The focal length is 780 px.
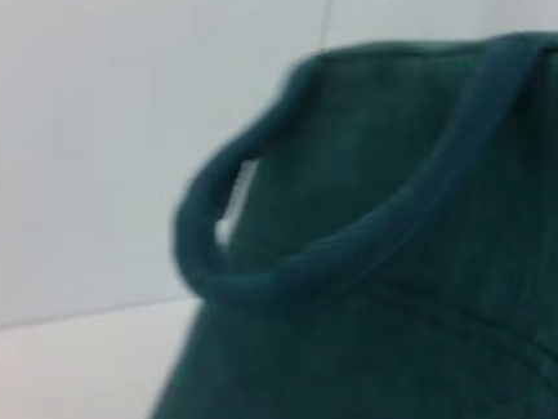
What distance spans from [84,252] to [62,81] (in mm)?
116

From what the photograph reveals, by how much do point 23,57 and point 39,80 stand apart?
1.7 cm

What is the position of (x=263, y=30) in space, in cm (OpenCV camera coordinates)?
(-1.2, -14.0, 61.7)

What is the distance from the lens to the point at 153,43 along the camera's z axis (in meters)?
0.535

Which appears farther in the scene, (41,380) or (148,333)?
(148,333)

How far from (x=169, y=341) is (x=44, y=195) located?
125 millimetres

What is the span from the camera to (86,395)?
16.90 inches

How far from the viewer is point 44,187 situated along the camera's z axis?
1.627 feet

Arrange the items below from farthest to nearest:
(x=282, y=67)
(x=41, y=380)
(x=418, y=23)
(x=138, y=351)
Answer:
(x=418, y=23) > (x=282, y=67) > (x=138, y=351) > (x=41, y=380)

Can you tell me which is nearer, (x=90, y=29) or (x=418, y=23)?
(x=90, y=29)

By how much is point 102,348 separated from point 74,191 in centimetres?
10.2

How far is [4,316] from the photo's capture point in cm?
49.7

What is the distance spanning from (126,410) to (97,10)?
0.792 feet

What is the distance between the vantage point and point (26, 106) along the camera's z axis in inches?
18.56

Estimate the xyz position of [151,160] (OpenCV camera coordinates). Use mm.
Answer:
(-90, -35, 559)

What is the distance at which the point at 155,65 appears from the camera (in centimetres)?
54.0

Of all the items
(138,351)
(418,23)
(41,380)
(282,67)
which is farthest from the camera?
(418,23)

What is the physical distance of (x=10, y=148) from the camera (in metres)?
0.471

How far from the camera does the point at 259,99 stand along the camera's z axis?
0.637 metres

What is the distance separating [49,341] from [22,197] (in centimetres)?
8.9

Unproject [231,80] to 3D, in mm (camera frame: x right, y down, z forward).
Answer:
(-36, -99, 604)

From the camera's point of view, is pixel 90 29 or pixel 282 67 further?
pixel 282 67

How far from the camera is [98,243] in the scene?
542 mm
